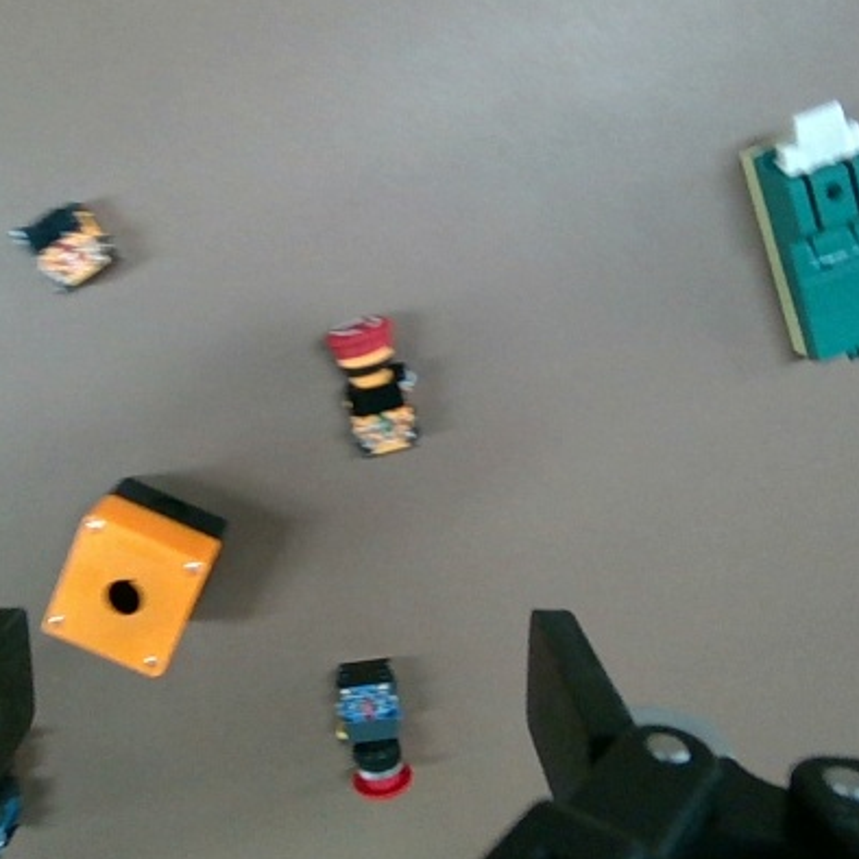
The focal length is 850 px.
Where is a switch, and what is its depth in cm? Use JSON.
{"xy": [825, 243], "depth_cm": 44.1}
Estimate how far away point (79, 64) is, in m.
0.474
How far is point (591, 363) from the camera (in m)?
0.491
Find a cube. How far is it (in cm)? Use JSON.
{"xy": [131, 578], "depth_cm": 46.3}
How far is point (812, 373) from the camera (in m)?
0.485
